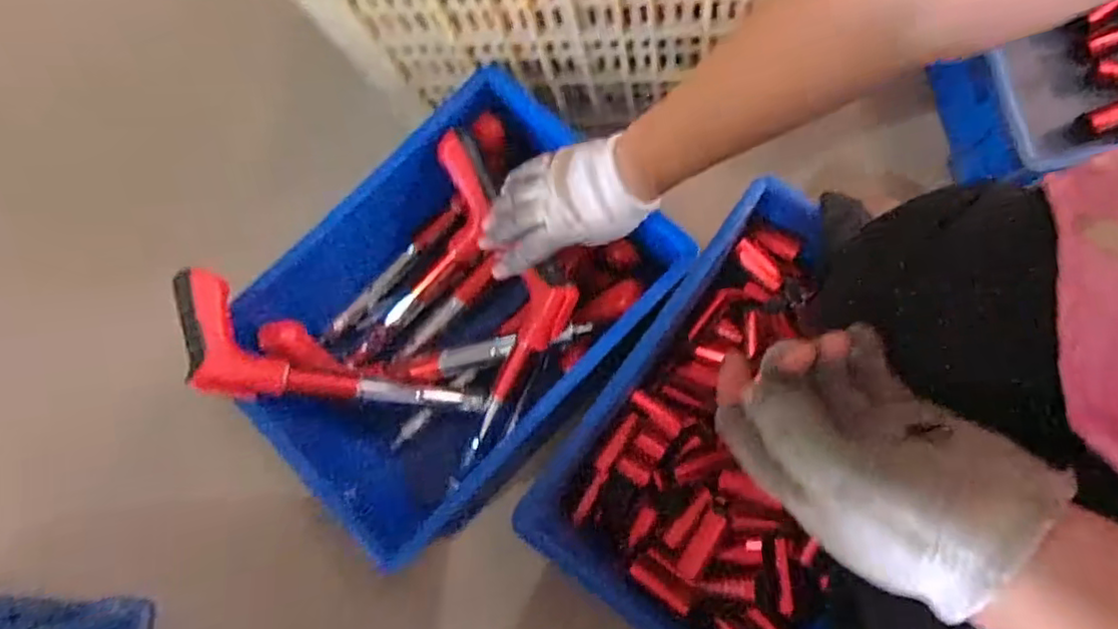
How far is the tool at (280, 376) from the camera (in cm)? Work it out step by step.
Edge pixels: (176, 273), (479, 412)
Actual size parallel to the image plane ≈ 32.8 cm
Size in pixels = √((479 - 176)² + (412 - 273)²) = 333 px
Focal length ≈ 630 px
Distance = focal length × actual size / size in pixels = 630 × 32.8 / 333 = 62.1 cm
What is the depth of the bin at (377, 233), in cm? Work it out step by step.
Edge pixels: (269, 442), (577, 134)
Actual size parallel to the image plane ≈ 44.8 cm
Size in pixels = √((577 - 269)² + (442 - 134)²) = 436 px
Distance = focal length × actual size / size in pixels = 630 × 44.8 / 436 = 64.7 cm
